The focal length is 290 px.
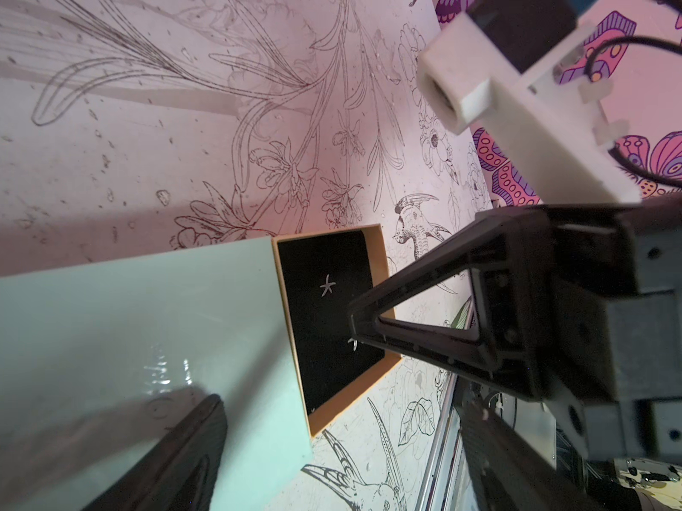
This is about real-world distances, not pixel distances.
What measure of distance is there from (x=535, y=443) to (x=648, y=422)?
645mm

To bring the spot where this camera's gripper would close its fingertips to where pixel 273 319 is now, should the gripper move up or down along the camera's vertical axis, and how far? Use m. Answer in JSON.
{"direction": "up", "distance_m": 0.024}

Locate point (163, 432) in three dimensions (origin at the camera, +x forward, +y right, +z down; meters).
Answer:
(0.087, -0.053, 0.050)

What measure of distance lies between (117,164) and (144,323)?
6.8 cm

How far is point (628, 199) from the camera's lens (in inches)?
3.41

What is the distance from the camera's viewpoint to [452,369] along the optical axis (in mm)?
124

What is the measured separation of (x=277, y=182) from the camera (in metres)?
0.173

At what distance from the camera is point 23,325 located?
0.069 m

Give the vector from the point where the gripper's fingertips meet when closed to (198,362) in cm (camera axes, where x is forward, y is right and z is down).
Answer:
(0.1, -4.9, -1.6)

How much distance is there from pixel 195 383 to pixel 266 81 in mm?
160

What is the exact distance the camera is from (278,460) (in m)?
0.114

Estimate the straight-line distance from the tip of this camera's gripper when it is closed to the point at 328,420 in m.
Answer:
0.060

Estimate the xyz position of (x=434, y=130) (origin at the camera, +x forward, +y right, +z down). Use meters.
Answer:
(0.368, 0.121, -0.152)

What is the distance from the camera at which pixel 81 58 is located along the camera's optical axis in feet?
0.362

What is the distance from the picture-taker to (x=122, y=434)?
0.263 ft

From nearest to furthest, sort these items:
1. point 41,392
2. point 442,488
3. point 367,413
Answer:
point 41,392 < point 367,413 < point 442,488

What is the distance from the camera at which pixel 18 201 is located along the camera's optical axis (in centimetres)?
9.5

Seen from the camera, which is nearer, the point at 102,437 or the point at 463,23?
the point at 102,437

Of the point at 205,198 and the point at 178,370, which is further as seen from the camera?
the point at 205,198

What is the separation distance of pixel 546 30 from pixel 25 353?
0.566 feet

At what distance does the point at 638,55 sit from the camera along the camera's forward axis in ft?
1.187

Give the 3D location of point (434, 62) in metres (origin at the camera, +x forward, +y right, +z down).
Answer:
(0.103, 0.034, -0.066)

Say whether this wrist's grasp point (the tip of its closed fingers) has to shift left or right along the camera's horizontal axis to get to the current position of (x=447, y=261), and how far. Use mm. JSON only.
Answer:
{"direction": "right", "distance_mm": 42}

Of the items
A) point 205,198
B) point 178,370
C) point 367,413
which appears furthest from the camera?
point 367,413

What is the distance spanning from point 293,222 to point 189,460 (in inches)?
4.88

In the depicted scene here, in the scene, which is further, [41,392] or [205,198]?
[205,198]

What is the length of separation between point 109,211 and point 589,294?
165 mm
